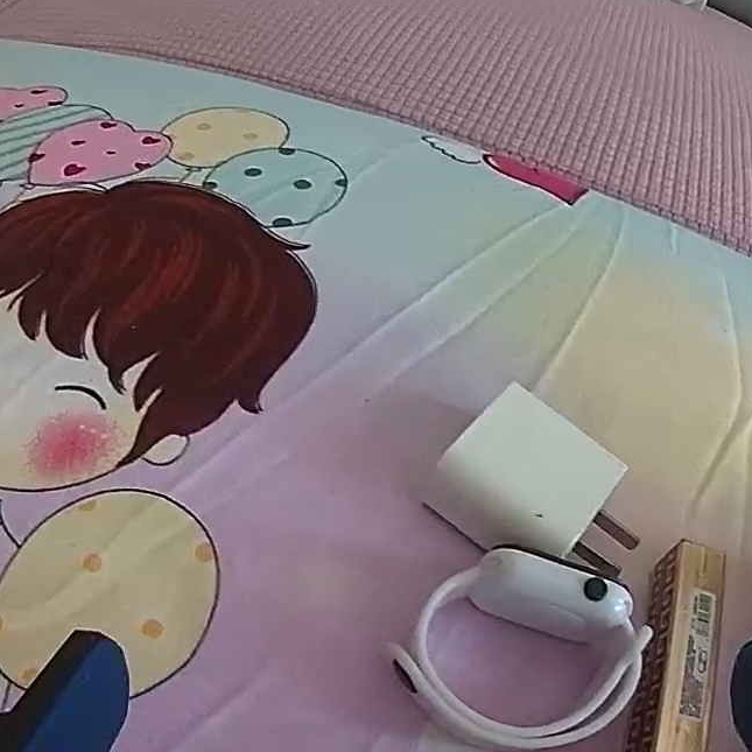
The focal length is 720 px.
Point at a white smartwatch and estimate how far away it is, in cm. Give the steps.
Position in the image: (541, 592)
Opposite edges: (464, 739), (587, 569)
Span in pixels = √((587 - 464)² + (739 - 569)²) = 210 px
Physical span ≈ 4.9 cm
Distance = focal length · physical span / span in pixels = 720 · 4.9 / 210 = 16.8 cm
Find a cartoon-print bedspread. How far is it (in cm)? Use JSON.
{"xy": [22, 345], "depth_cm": 20.9}
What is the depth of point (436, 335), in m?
0.244
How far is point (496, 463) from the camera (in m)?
0.190
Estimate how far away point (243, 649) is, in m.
0.172
